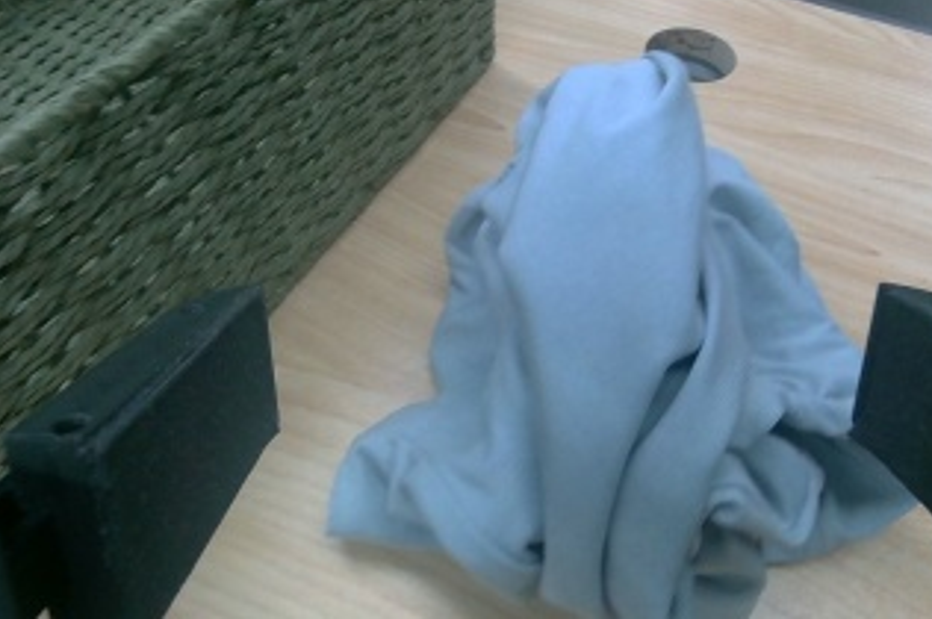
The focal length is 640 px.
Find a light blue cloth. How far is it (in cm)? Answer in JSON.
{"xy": [626, 464], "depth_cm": 13.8}
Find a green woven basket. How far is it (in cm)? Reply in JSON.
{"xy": [172, 75], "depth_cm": 16.1}
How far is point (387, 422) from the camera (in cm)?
18.9
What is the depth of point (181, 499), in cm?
6.9
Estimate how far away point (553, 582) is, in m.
0.15
